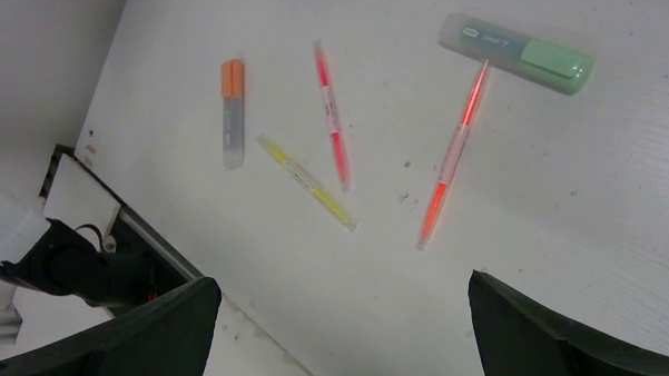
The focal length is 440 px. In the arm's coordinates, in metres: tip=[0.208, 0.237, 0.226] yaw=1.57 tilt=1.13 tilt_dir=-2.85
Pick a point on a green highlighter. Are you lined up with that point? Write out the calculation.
Green highlighter: pixel (550, 63)
Where the gripper would land if lowered vertically: (501, 293)
Offset right in the image ≈ 0.050 m
Offset up in the image ≈ 0.154 m
Image right, in the arm's axes = (cos(yaw), sin(yaw)) = (cos(1.57), sin(1.57)) = (0.001, 1.000)
Image up, in the arm's axes = (-sin(yaw), cos(yaw)) = (-1.000, 0.001)
Move = offset right × image right + offset up × image up = 0.050 × (0.001, 1.000) + 0.154 × (-1.000, 0.001) = (-0.154, 0.050) m
Target = tip + move = (0.208, 0.237) + (-0.154, 0.050) = (0.054, 0.287) m
Distance to move = √((-0.154)² + 0.050²) = 0.162 m
Lined up (within 0.02 m)? 0.162 ≥ 0.02, so no
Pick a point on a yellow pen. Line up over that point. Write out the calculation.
Yellow pen: pixel (295, 169)
Where the gripper would land if lowered vertically: (501, 293)
Offset right in the image ≈ -0.186 m
Offset up in the image ≈ 0.124 m
Image right, in the arm's axes = (cos(yaw), sin(yaw)) = (cos(1.57), sin(1.57)) = (0.001, 1.000)
Image up, in the arm's axes = (-sin(yaw), cos(yaw)) = (-1.000, 0.001)
Move = offset right × image right + offset up × image up = -0.186 × (0.001, 1.000) + 0.124 × (-1.000, 0.001) = (-0.124, -0.186) m
Target = tip + move = (0.208, 0.237) + (-0.124, -0.186) = (0.084, 0.051) m
Distance to move = √((-0.124)² + (-0.186)²) = 0.224 m
Already lined up (within 0.02 m)? 0.224 ≥ 0.02, so no
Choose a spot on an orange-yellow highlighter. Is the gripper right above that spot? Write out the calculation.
Orange-yellow highlighter: pixel (461, 135)
Where the gripper would land if lowered vertically: (501, 293)
Offset right in the image ≈ -0.018 m
Offset up in the image ≈ 0.120 m
Image right, in the arm's axes = (cos(yaw), sin(yaw)) = (cos(1.57), sin(1.57)) = (0.001, 1.000)
Image up, in the arm's axes = (-sin(yaw), cos(yaw)) = (-1.000, 0.001)
Move = offset right × image right + offset up × image up = -0.018 × (0.001, 1.000) + 0.120 × (-1.000, 0.001) = (-0.120, -0.018) m
Target = tip + move = (0.208, 0.237) + (-0.120, -0.018) = (0.088, 0.219) m
Distance to move = √((-0.120)² + (-0.018)²) = 0.121 m
Lined up (within 0.02 m)? 0.121 ≥ 0.02, so no
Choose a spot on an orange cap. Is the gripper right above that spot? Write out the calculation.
Orange cap: pixel (234, 69)
Where the gripper would land if lowered vertically: (501, 293)
Offset right in the image ≈ -0.259 m
Offset up in the image ≈ 0.245 m
Image right, in the arm's axes = (cos(yaw), sin(yaw)) = (cos(1.57), sin(1.57)) = (0.001, 1.000)
Image up, in the arm's axes = (-sin(yaw), cos(yaw)) = (-1.000, 0.001)
Move = offset right × image right + offset up × image up = -0.259 × (0.001, 1.000) + 0.245 × (-1.000, 0.001) = (-0.245, -0.259) m
Target = tip + move = (0.208, 0.237) + (-0.245, -0.259) = (-0.037, -0.022) m
Distance to move = √((-0.245)² + (-0.259)²) = 0.357 m
Lined up (within 0.02 m)? 0.357 ≥ 0.02, so no
